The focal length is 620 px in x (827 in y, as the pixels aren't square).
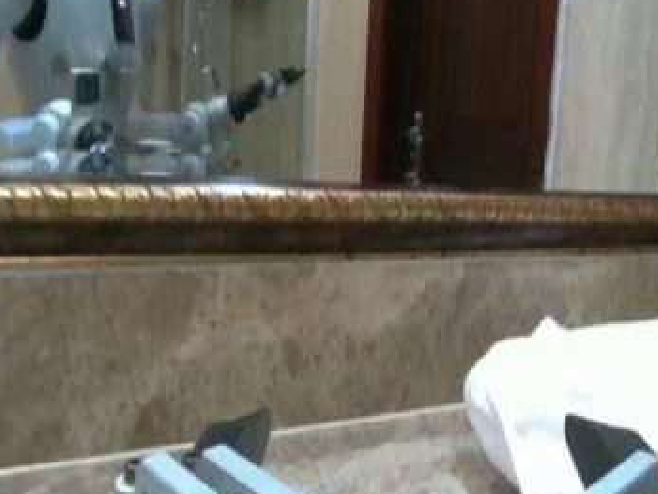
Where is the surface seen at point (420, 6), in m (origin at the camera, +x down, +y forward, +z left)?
(-0.471, 1.585, -0.243)

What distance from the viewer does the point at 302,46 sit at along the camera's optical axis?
210.7cm

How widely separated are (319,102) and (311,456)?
1535 millimetres

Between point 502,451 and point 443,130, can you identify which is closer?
point 502,451

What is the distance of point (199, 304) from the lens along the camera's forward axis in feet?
1.777

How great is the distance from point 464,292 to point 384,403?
0.385 ft

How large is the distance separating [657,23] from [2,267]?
848mm

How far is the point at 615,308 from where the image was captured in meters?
0.687

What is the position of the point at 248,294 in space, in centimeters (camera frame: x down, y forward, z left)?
(3.1, 55.5, 6.8)

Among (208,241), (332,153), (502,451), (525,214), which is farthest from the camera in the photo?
(332,153)

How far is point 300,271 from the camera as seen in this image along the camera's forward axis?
1.864 ft

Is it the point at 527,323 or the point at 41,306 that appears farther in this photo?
the point at 527,323

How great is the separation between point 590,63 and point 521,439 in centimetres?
67.6

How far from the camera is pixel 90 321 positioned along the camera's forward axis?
51.6 cm

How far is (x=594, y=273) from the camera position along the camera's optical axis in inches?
26.54

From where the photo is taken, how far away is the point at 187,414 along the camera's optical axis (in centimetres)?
54.5

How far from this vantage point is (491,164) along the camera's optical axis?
131.0 centimetres

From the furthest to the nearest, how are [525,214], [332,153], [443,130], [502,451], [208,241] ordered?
1. [332,153]
2. [443,130]
3. [525,214]
4. [208,241]
5. [502,451]

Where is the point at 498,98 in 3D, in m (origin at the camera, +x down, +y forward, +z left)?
(-0.239, 1.286, -0.365)

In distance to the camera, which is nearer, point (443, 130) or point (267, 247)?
point (267, 247)

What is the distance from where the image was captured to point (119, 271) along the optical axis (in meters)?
0.519

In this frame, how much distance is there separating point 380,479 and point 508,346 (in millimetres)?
138

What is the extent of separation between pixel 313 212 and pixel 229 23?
4.038ft
